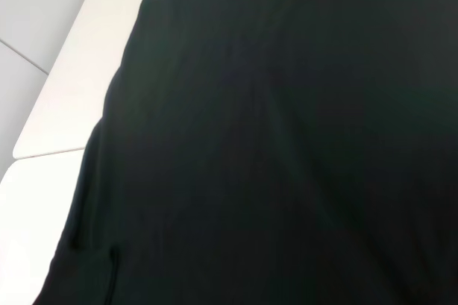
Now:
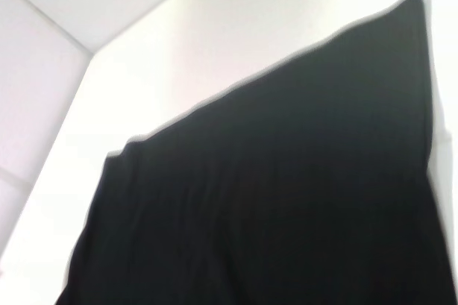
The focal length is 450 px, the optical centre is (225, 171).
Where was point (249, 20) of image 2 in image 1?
out of view
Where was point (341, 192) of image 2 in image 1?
[444, 107]
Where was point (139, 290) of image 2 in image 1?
[178, 192]
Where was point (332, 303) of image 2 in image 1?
[423, 237]
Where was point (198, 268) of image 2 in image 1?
[248, 177]
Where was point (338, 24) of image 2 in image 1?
out of view
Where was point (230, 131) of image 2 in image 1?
[294, 23]
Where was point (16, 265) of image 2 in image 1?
[35, 150]
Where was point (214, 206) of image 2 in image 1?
[271, 110]
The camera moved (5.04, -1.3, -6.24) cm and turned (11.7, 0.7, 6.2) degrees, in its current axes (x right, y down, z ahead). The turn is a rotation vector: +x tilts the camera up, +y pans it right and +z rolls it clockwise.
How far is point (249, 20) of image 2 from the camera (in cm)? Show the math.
In image 1: out of view, so can't triangulate
Depth ≈ 71.7 cm
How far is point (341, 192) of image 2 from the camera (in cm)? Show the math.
In image 1: (444, 107)
Lens distortion: small
Without the rotation = (444, 107) rotated by (-11.7, -0.7, -6.2) degrees = (431, 177)
Shift in x = 431 − 341 = 90 px
Pixels from centre = 431 − 225 = 206 px
Depth = (focal length × move right − pixels from centre × move ahead) / shift = (450 × 5.04 − 206 × (-6.24)) / 90 = (2268 − (-1285.44)) / 90 = 3553.44 / 90 = 39.5 cm
